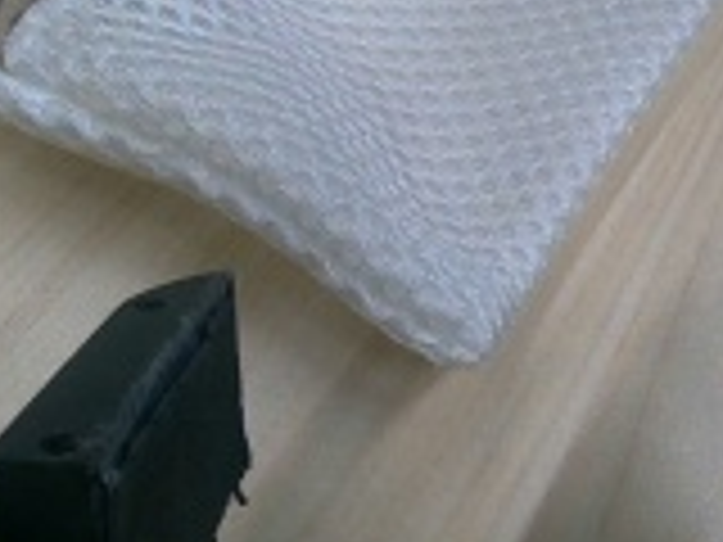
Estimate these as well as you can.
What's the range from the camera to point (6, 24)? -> Close to 12.2 cm.
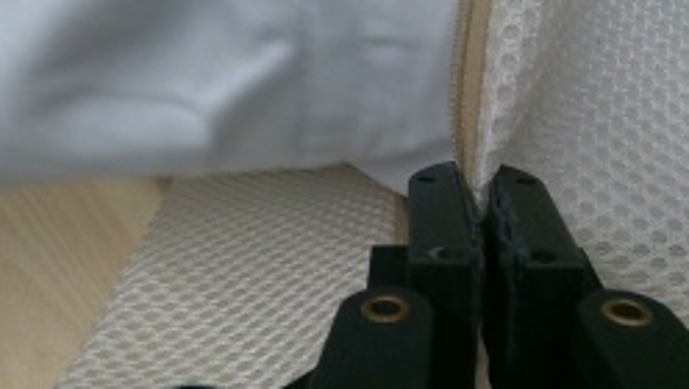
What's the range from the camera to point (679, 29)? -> Close to 15.6 cm.
